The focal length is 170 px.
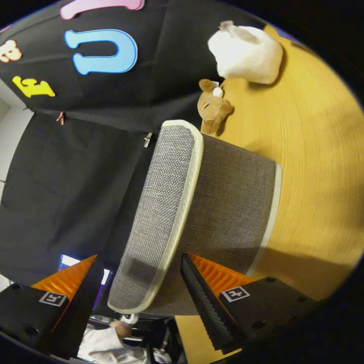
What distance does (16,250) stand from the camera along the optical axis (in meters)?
0.69

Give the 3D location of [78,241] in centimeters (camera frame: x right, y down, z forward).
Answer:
(-63.6, 43.3, 83.4)

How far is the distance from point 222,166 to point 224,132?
11.36 inches

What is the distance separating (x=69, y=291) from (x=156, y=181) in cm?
11.0

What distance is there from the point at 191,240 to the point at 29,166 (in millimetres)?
1337

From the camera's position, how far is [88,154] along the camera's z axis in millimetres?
923

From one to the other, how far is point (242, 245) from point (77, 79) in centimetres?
97.0

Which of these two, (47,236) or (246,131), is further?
(47,236)

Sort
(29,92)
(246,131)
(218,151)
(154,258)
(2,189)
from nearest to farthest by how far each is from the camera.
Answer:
(154,258)
(218,151)
(246,131)
(29,92)
(2,189)

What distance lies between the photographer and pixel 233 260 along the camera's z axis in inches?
6.49

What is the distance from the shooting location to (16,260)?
0.68 metres

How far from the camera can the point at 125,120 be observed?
3.083ft

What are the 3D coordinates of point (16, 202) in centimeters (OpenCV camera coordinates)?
(-122.5, 16.8, 76.7)

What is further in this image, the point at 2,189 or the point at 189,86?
the point at 2,189

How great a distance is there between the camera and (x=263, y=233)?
186 mm

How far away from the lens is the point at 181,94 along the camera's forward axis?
682mm

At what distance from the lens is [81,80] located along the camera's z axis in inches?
22.60
